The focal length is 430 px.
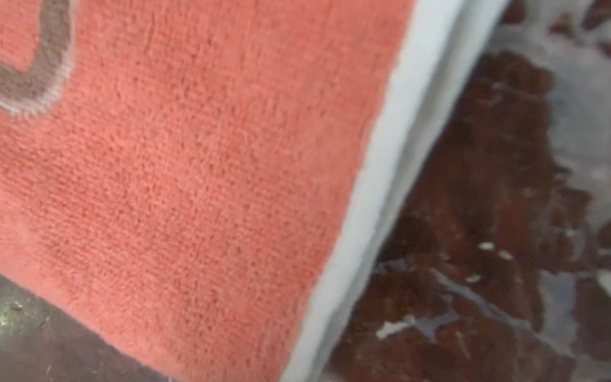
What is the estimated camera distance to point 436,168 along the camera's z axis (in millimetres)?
99

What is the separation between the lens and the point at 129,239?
3.84 inches

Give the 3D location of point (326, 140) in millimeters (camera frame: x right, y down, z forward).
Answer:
(3, -8, 84)

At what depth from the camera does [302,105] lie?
84 millimetres

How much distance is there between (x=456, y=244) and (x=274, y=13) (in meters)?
0.058

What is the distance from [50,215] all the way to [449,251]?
0.094m

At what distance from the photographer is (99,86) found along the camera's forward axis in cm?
9.2

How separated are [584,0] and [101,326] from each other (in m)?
0.116

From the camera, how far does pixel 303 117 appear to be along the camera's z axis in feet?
0.277

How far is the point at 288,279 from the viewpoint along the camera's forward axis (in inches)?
3.52

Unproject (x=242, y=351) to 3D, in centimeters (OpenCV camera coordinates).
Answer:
(-1.4, 3.3, 9.1)

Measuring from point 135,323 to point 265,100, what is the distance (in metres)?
0.057

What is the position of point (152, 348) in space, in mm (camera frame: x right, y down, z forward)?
(-36, 35, 96)

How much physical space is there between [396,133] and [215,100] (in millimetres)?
35

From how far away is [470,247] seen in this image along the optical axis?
0.330 ft

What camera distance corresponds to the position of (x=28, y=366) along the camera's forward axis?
0.132 metres

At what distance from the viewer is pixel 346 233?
0.281ft

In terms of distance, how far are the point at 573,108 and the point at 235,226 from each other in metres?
0.066
